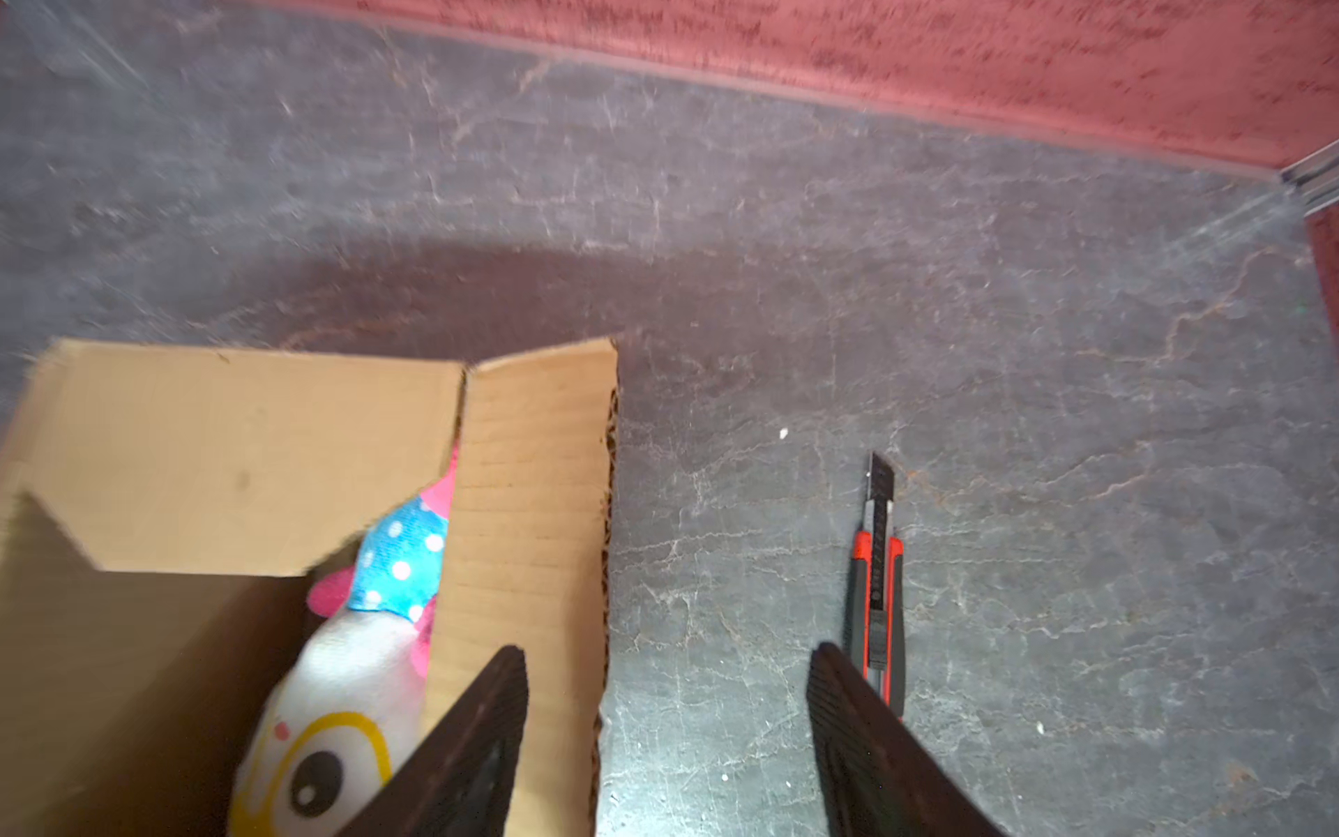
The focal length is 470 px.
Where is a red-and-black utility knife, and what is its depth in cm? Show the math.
Position in the image: (876, 643)
Endpoints: (850, 586), (901, 585)
Size in pixels = √((901 − 850)² + (586 − 585)²) = 51 px
Physical size ≈ 3.3 cm
Depth = focal length × physical size / size in pixels = 470 × 3.3 / 51 = 30.4 cm
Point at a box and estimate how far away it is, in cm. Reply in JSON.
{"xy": [197, 472], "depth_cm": 14.3}
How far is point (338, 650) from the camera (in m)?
0.197
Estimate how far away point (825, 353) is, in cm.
35.1
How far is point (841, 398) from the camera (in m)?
0.343
